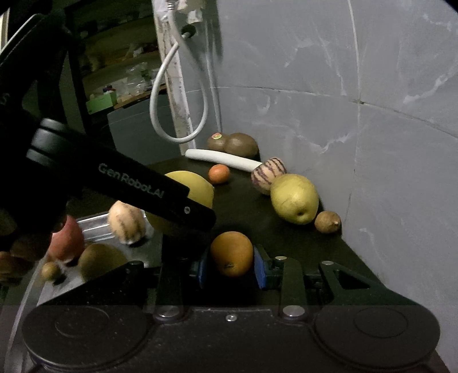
How wide is the small orange fruit seen at (218,174), for grasping purposes, in centimetres? No need to be exact.
Answer:
3 centimeters.
which is deeper the small brown fruit seen at (328,222) or the striped melon seen at (263,175)
Answer:
The striped melon.
Now find how far the large yellow-green fruit seen at (294,198) is from the small brown fruit seen at (328,222). Use centimetres. No need to be exact.
Answer:
5 centimeters.
Which is at a greater distance from the camera, the large yellow-green fruit seen at (294,198) or the small orange fruit seen at (218,174)?
Answer:
The small orange fruit.
